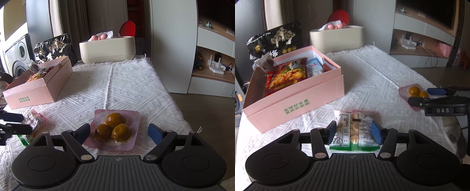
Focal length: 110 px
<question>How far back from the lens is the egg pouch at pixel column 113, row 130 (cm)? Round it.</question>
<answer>Around 14 centimeters</answer>
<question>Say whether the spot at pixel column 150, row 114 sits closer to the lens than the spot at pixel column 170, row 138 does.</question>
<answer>No</answer>
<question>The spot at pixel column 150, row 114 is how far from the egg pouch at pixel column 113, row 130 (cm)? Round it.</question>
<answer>Around 7 centimeters</answer>
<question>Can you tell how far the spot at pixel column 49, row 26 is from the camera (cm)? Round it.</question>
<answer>Around 48 centimeters</answer>
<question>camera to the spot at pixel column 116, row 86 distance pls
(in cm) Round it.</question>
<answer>Around 27 centimeters</answer>
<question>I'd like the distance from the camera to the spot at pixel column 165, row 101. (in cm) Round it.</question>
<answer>Around 21 centimeters</answer>
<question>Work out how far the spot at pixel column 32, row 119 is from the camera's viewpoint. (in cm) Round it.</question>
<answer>Around 16 centimeters</answer>
